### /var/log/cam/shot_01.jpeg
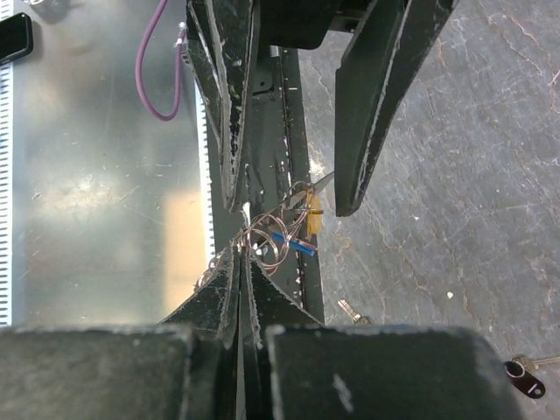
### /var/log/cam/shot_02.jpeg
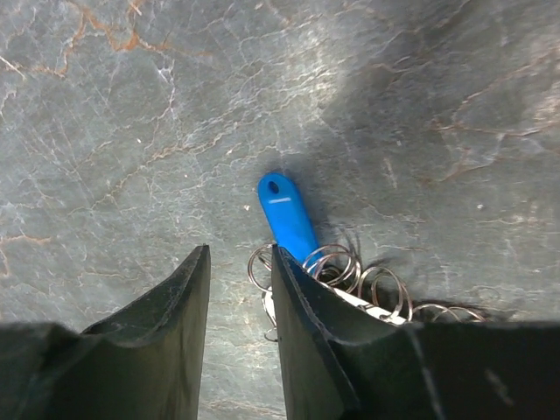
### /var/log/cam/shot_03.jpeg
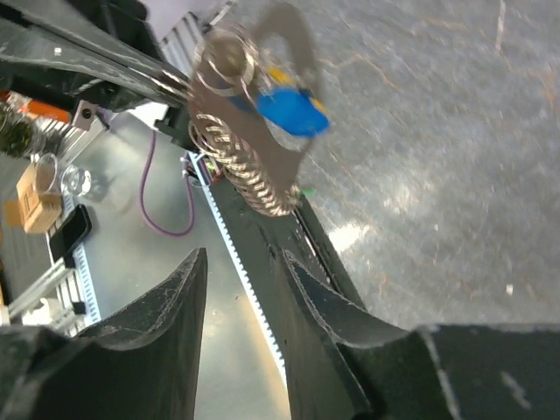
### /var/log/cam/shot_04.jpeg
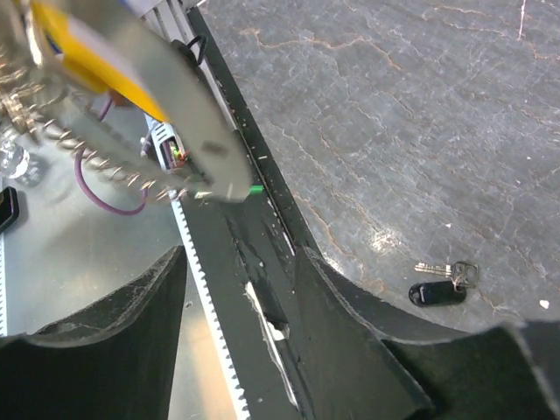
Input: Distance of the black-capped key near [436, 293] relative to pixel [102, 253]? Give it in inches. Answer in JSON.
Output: {"answer_in": 17.2}
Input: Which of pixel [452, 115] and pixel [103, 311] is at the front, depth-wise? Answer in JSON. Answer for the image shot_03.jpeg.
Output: {"answer": "pixel [452, 115]"}
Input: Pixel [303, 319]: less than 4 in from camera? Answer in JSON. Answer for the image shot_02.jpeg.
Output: {"answer": true}
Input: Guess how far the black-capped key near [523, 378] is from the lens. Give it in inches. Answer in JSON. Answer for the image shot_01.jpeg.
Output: {"answer_in": 17.4}
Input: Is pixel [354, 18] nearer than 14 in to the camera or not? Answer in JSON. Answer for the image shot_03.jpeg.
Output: {"answer": false}
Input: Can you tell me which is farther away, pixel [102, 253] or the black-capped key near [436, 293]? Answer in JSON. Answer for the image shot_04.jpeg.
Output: {"answer": "pixel [102, 253]"}
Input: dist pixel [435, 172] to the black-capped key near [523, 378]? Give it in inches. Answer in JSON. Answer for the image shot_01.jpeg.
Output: {"answer_in": 9.8}
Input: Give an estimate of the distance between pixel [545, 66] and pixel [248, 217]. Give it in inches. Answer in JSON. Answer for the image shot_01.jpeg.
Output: {"answer_in": 15.9}
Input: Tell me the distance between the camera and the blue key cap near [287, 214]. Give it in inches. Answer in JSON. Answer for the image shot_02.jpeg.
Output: {"answer_in": 6.2}
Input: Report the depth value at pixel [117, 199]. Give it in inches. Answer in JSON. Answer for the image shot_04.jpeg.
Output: {"answer_in": 21.9}
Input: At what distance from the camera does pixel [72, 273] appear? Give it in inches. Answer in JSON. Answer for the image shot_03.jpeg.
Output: {"answer_in": 31.3}
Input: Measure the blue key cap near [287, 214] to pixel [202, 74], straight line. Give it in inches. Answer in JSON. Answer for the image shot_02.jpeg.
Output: {"answer_in": 2.6}
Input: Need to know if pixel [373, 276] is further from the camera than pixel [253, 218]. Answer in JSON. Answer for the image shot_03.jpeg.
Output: {"answer": false}
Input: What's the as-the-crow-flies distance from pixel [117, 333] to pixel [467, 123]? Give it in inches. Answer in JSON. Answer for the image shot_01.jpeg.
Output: {"answer_in": 20.8}
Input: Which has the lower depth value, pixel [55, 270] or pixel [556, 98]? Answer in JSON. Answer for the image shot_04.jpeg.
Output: {"answer": "pixel [556, 98]"}
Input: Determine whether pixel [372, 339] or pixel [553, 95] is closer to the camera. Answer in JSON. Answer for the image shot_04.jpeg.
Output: {"answer": "pixel [372, 339]"}
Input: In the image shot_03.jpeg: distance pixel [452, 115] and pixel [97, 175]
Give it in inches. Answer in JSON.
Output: {"answer_in": 27.6}
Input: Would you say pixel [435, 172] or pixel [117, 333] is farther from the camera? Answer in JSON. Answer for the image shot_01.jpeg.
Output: {"answer": "pixel [435, 172]"}
